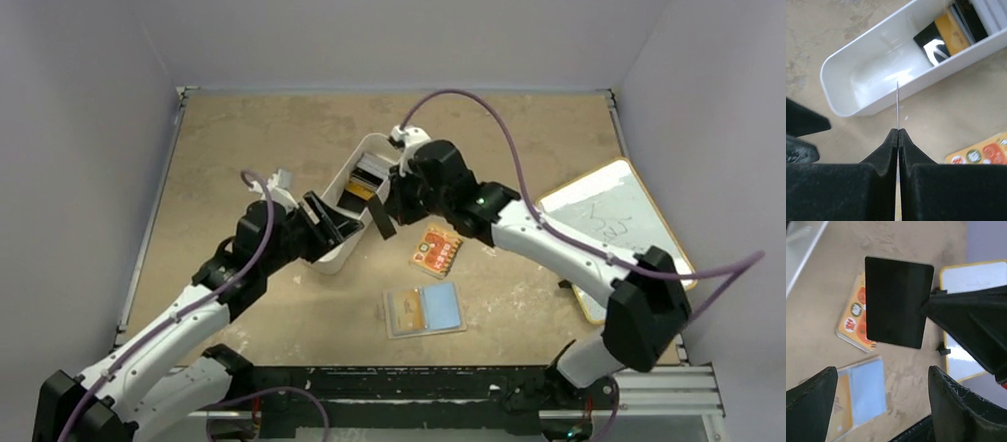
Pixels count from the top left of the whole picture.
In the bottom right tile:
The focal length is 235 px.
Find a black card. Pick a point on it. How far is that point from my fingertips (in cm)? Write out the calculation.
Where the fingertips would meet: pixel (882, 370), depth ~ 14.8 cm
Black card: pixel (898, 302), depth ~ 19.4 cm
Ahead = object depth - fingertip depth = 19.4 - 14.8 = 4.6 cm
Right of the fingertips ~ 1.1 cm
Down from the fingertips ~ -4.9 cm
Total distance = sqrt(ahead**2 + right**2 + down**2) = sqrt(4.6**2 + 1.1**2 + (-4.9)**2) = 6.8 cm
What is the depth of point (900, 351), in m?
0.473
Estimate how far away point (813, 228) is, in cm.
22.3
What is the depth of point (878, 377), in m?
0.395
